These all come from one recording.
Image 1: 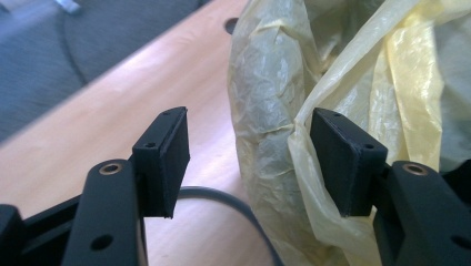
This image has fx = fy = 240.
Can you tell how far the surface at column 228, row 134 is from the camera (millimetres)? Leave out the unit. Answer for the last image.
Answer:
391
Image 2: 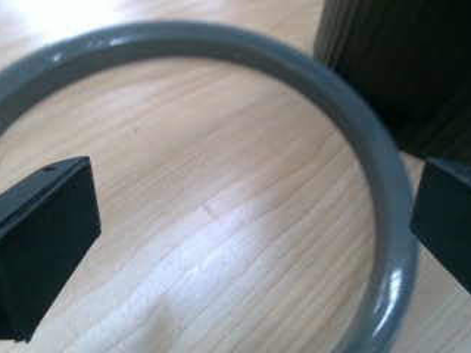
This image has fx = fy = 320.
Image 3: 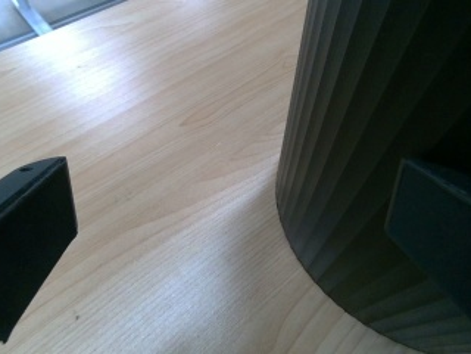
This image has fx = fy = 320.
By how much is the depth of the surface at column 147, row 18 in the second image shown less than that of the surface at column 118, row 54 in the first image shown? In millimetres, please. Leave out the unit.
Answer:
941
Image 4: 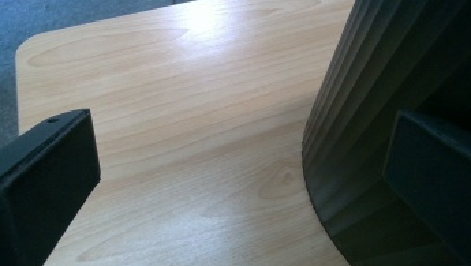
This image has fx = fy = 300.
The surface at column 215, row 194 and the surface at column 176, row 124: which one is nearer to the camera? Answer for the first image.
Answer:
surface at column 176, row 124
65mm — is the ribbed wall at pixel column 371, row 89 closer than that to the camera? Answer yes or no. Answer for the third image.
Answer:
no
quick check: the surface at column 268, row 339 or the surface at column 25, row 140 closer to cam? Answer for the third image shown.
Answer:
surface at column 268, row 339
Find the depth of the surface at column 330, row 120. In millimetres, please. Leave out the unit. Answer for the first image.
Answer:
98
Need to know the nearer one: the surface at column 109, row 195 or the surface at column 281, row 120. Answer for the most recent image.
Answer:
surface at column 109, row 195
